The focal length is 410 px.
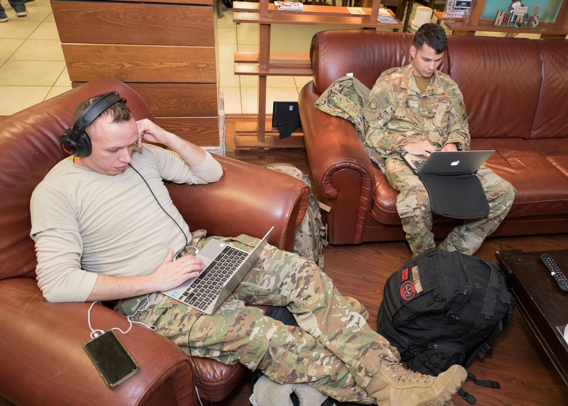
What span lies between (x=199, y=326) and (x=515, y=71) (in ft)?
8.40

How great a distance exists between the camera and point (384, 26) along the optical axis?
8.95 ft

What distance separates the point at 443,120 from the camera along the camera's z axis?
95.3 inches

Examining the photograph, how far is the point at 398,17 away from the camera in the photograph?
4715mm

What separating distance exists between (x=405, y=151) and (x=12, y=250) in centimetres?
191

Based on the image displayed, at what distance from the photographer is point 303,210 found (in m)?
1.93

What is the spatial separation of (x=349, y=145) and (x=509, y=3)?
1.84 metres

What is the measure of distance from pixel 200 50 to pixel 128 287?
1645 mm

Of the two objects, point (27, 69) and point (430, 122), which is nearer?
point (430, 122)

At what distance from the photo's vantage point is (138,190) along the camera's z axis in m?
1.57

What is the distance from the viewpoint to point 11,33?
4516 mm

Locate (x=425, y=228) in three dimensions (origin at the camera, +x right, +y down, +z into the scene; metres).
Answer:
(0.74, 0.13, 2.12)

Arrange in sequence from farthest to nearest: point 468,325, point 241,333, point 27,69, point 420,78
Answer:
1. point 27,69
2. point 420,78
3. point 468,325
4. point 241,333

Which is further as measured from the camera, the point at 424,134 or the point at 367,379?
the point at 424,134

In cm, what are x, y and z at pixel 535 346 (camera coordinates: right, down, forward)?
(123, 70, 198)

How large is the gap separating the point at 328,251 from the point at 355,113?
0.83 metres

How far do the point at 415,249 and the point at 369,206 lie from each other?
1.12ft

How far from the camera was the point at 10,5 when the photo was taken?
5047mm

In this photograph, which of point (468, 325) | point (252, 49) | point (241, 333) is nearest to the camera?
point (241, 333)

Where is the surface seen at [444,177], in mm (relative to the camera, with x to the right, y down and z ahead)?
(871, -140, 2195)

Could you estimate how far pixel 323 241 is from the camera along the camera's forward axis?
92.7 inches

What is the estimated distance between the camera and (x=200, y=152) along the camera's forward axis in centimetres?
171

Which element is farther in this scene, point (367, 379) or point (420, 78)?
point (420, 78)
